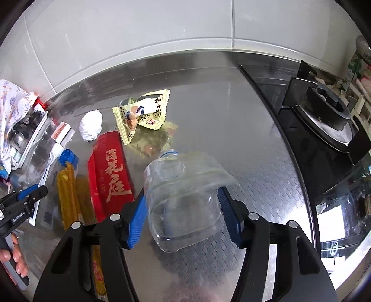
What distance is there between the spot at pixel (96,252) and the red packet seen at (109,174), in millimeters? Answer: 97
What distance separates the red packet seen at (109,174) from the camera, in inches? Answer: 6.2
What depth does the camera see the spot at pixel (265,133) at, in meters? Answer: 0.187
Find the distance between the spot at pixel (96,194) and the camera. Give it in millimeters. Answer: 143
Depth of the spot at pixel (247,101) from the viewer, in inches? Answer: 9.1
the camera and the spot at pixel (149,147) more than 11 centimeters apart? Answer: yes
